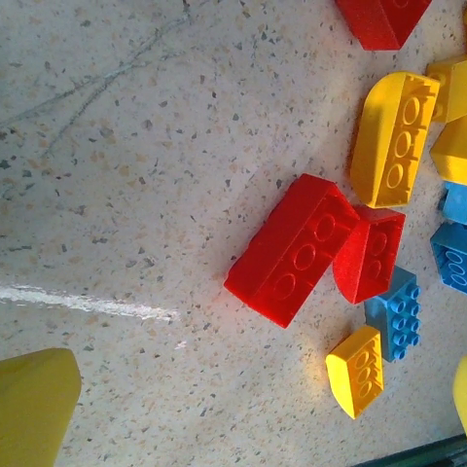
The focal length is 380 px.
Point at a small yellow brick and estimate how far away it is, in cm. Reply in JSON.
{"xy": [356, 371], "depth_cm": 23.7}
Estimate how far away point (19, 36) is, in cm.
10.2
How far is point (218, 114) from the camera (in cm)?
14.5
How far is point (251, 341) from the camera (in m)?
0.201
